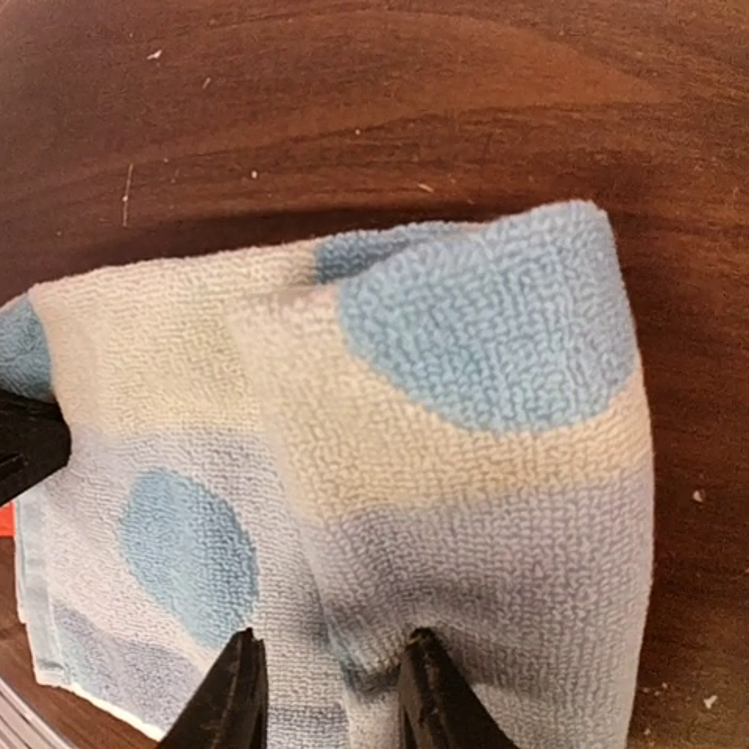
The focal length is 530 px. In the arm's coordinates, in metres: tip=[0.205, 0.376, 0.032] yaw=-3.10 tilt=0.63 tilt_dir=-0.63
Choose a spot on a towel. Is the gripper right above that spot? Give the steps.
Towel: at (351, 440)
Going straight down, the gripper lands at: (332, 653)
Error right in the picture ≈ 0.008 m
Error up in the picture ≈ 0.044 m
Picture right, in the arm's axes = (cos(yaw), sin(yaw)) = (cos(-3.10), sin(-3.10)) = (-0.999, -0.042)
Picture up, in the arm's axes = (-sin(yaw), cos(yaw)) = (0.042, -0.999)
Move = error right × picture right + error up × picture up = 0.008 × (-0.999, -0.042) + 0.044 × (0.042, -0.999) = (-0.006, -0.044) m
Target = tip + move = (0.205, 0.376) + (-0.006, -0.044) = (0.199, 0.332) m
Distance to move = √((-0.006)² + (-0.044)²) = 0.044 m
Lined up (within 0.02 m)? 0.044 ≥ 0.02, so no
